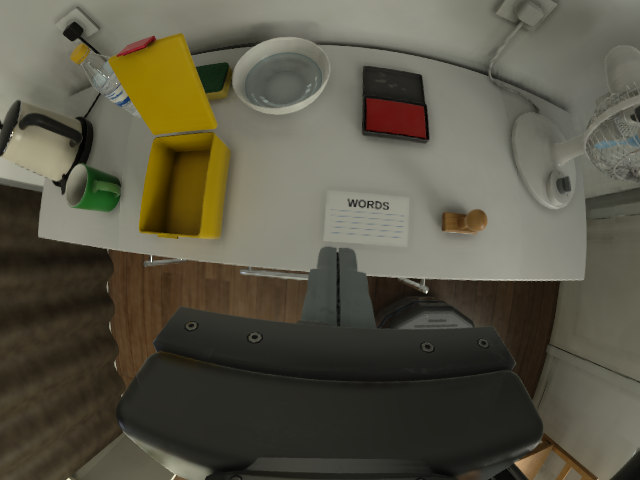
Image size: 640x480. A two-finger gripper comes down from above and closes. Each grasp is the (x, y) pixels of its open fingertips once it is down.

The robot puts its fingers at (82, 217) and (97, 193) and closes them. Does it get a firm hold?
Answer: No

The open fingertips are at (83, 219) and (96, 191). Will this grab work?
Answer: No

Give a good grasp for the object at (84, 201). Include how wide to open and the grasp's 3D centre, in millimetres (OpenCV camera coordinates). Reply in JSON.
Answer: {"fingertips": [[90, 213], [101, 166]], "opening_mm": 86, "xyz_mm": [-396, -89, 324]}

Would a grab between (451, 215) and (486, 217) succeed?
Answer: Yes

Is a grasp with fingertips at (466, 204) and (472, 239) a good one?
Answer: Yes

